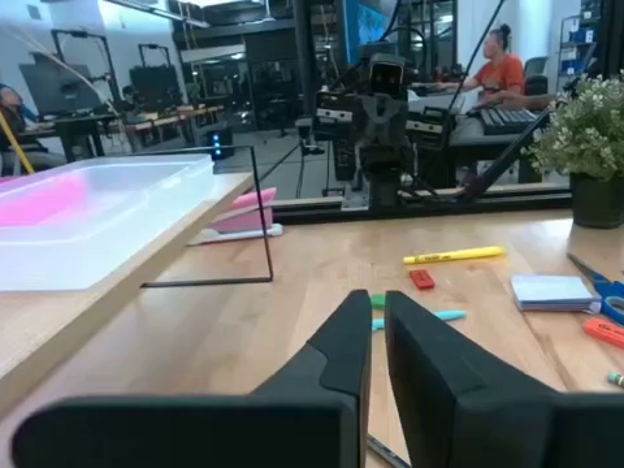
Prompt: What is the Euclidean distance between the point at (390, 92) and the point at (494, 220)? (in millimeters) Roughly is fine. Tell me briefly.
Response: It's about 275 mm.

Prompt: Estimate depth: the point at (376, 47). (in millimeters) Roughly is fine. Tell me briefly.
Response: I'd say 616 mm.

Prompt: Estimate the distance from the camera to the point at (16, 78). (in millimeters) Roughly is fine. Tell me briefly.
Response: It's about 4162 mm away.

Prompt: How far is it from the point at (397, 356) over to the point at (376, 47)? (in millimeters) Roughly is fine. Tell me briefly.
Response: Around 612 mm, point to point.

Prompt: What's the camera's distance to the point at (397, 356)? (in millimeters) Roughly is fine. Tell me briefly.
Response: 89 mm, roughly.

Prompt: From where this photo was taken, how far away is the point at (494, 220)? (in millimeters) Roughly is fine. Tell me briefly.
Response: Approximately 675 mm.

Prompt: From where this photo was taken, how far away is the point at (7, 295)? (in millimeters) Roughly is fine. Tell me briefly.
Response: The camera is 231 mm from the point at (7, 295).

Prompt: Check whether the distance from the camera to the point at (42, 242) is below 390 mm. Reply YES or NO.
Response: YES

